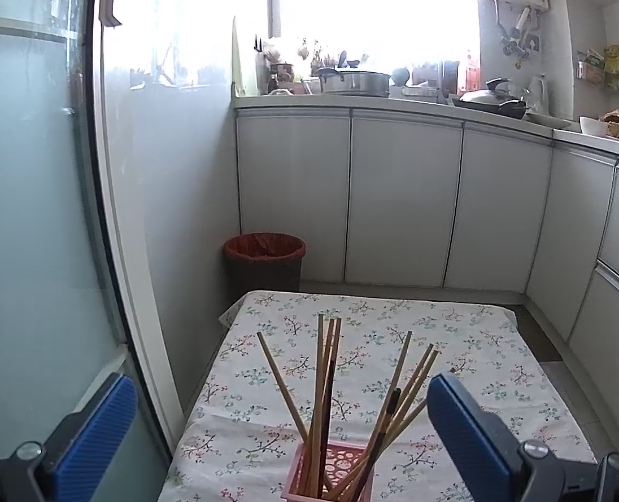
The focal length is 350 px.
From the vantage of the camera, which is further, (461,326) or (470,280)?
(470,280)

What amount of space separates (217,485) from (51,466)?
0.356 meters

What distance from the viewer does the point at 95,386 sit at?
305 millimetres

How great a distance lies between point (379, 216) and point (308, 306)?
61.5cm

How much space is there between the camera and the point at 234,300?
1124mm

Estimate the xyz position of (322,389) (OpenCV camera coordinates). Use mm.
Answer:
(12, 121, 288)

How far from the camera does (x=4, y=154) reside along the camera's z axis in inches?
7.24

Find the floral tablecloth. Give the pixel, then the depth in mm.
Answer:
(381, 352), 581 mm

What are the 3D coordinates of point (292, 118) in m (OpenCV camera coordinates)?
(-0.052, -0.452, 1.121)

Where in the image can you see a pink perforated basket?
(328, 494)

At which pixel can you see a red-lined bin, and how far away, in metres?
(264,260), 0.994 metres

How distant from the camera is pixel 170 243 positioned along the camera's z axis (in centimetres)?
72.6

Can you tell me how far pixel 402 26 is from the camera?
1482mm

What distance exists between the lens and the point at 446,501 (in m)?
0.311

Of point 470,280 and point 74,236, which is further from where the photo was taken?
point 470,280

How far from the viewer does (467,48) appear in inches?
57.80

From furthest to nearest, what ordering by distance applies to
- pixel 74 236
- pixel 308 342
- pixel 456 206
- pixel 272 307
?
pixel 456 206, pixel 272 307, pixel 308 342, pixel 74 236

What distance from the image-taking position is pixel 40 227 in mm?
238

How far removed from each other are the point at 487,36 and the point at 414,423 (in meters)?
1.820
